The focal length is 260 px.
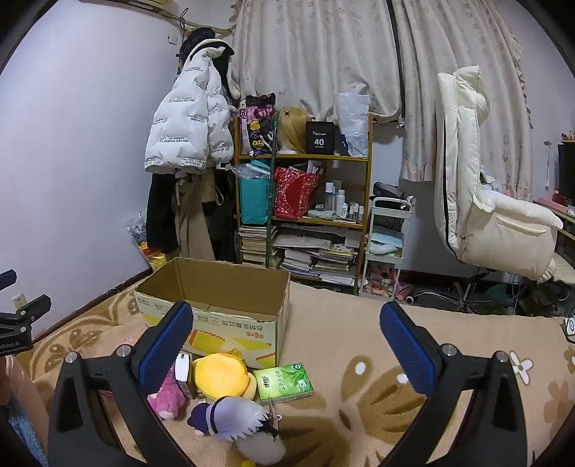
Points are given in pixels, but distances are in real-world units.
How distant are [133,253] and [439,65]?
2682mm

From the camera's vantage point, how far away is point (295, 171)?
142.5 cm

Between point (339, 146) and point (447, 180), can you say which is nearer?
point (447, 180)

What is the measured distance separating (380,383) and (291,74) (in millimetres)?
1947

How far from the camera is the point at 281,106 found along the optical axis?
1633mm

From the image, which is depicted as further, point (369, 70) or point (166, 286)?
point (369, 70)

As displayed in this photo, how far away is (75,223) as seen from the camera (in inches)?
47.49

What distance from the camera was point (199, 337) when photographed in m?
0.411

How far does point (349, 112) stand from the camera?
1.346 metres

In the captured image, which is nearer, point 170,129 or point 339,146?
point 170,129

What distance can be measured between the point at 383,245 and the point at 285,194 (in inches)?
26.31

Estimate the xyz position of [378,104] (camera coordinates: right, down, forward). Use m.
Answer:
(0.666, -1.022, 1.506)

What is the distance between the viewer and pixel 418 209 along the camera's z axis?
5.625ft

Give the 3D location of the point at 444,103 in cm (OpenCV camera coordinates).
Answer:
(82.9, -74.7, 95.7)

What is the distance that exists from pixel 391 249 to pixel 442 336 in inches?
39.39

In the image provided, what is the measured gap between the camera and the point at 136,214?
1.638m

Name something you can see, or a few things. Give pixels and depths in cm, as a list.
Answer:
- yellow round plush (222,374): 34.8 cm
- purple-haired plush doll (233,416): 26.1 cm
- green tissue pack (284,381): 38.1 cm

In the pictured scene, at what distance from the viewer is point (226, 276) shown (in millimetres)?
555
